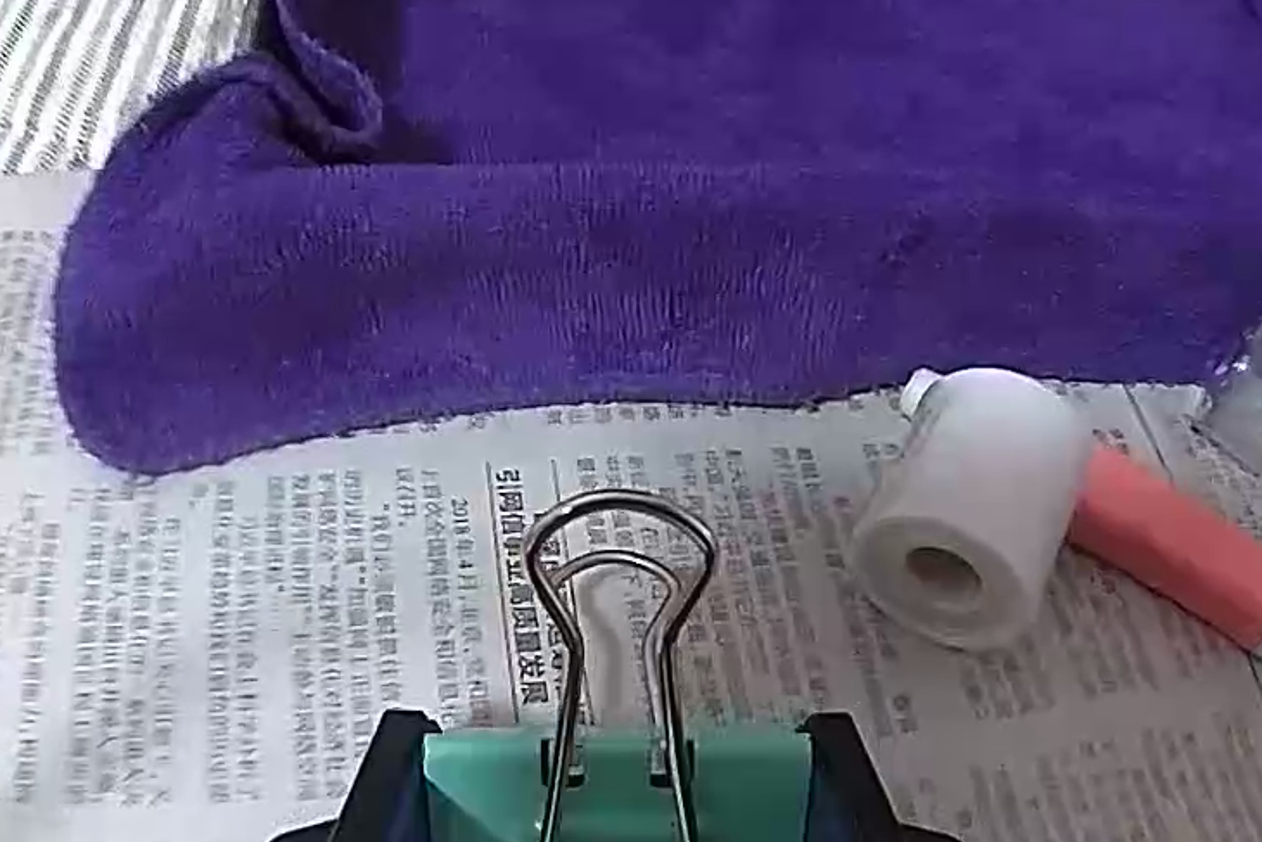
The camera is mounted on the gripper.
Project the centers of the pink tube and the white tape roll onto the image's horizontal axis. Which end of the resulting interval, left or right, comes from the white tape roll?
Answer: left
The white tape roll lands on which side, right or left, if the image is flipped side-to-side?
Answer: left
Of two statements, 'the pink tube is left of the centre' and 'the pink tube is right of the centre', which is true, the second or the first?
Answer: the second
